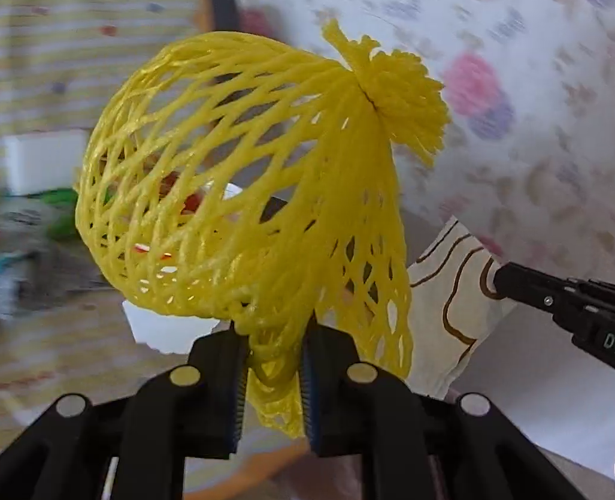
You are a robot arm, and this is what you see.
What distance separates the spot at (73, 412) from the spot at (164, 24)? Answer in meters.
It comes to 0.490 m.
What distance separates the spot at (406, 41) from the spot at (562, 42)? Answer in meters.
It comes to 0.276 m.
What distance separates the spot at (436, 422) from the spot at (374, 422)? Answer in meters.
It comes to 0.017 m.
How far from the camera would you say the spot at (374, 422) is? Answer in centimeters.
Somewhere near 6.7 cm.
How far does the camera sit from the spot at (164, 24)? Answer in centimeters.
About 39.5 cm.
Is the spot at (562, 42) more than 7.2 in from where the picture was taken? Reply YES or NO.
YES
